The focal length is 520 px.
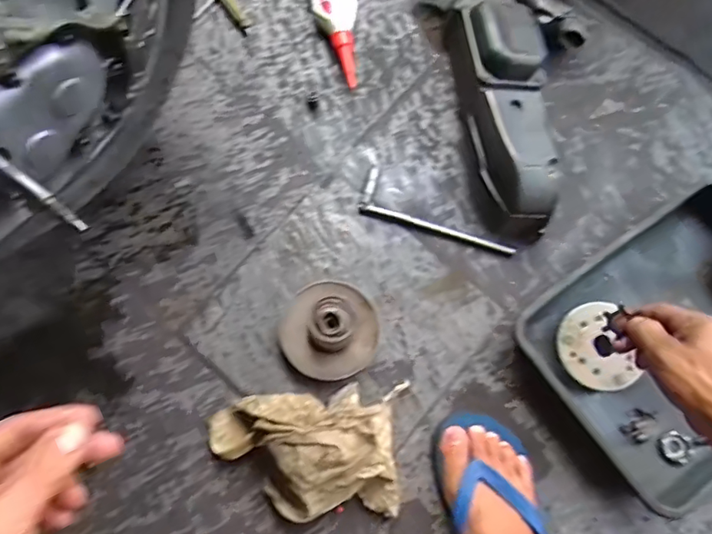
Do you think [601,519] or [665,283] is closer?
[601,519]

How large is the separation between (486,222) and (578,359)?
21.3cm

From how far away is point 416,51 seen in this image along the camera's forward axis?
0.764m

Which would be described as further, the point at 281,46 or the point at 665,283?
the point at 281,46

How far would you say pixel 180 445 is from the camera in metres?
0.600

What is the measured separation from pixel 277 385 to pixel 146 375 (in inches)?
6.31

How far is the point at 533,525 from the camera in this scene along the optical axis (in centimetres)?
55.7

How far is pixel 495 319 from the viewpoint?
0.664 metres

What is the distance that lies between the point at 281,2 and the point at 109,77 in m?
0.404

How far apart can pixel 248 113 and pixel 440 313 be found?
378 millimetres

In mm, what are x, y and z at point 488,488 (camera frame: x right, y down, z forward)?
(140, 235, 555)

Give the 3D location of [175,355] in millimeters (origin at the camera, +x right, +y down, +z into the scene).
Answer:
(-220, 108, 627)

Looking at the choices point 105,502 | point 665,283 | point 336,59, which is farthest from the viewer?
point 336,59

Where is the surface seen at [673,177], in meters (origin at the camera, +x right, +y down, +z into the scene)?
(0.438, -0.122, 0.743)

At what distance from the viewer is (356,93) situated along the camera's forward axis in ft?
2.431

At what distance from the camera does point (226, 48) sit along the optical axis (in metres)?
0.754

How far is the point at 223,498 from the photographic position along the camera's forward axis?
592mm

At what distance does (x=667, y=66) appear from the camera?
2.517ft

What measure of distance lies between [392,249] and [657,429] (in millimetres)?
379

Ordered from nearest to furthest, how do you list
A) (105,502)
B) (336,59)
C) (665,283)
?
(105,502) → (665,283) → (336,59)

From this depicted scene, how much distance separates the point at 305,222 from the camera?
2.240 feet

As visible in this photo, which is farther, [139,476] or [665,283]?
[665,283]

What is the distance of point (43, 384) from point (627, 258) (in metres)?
0.740
